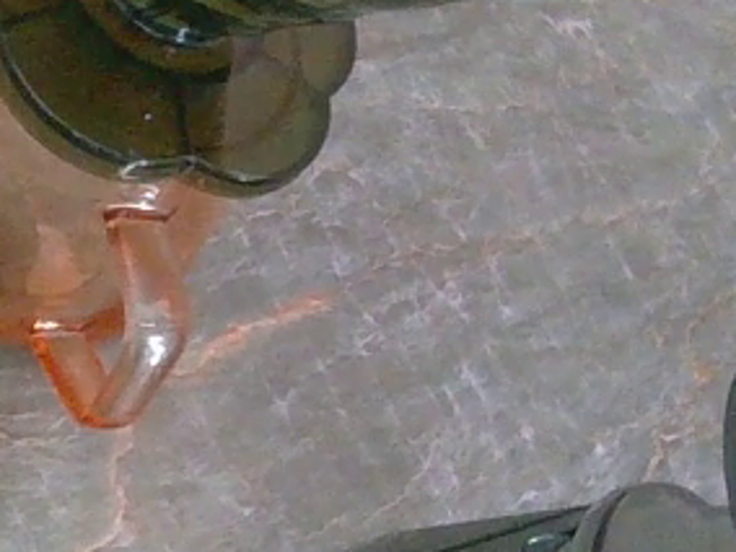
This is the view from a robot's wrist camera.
The z-distance from the camera to the point at (x=726, y=330) is 18.2 inches.
In this image, the depth of the point at (x=120, y=60) is roughly 7.6 inches.
From the camera's viewpoint, the closer of the point at (x=374, y=491) and the point at (x=620, y=265) is the point at (x=374, y=491).
The Euclidean distance from the point at (x=558, y=174) to the point at (x=374, y=491) measures 7.0 inches.
distance from the point at (x=726, y=330) to the point at (x=120, y=60) is roughly 13.4 inches
A string stretched from the point at (x=701, y=374) to the point at (x=620, y=265) would measure 2.2 inches.
From the camera's viewpoint, the closer of the point at (x=558, y=174) and the point at (x=483, y=395) is the point at (x=483, y=395).
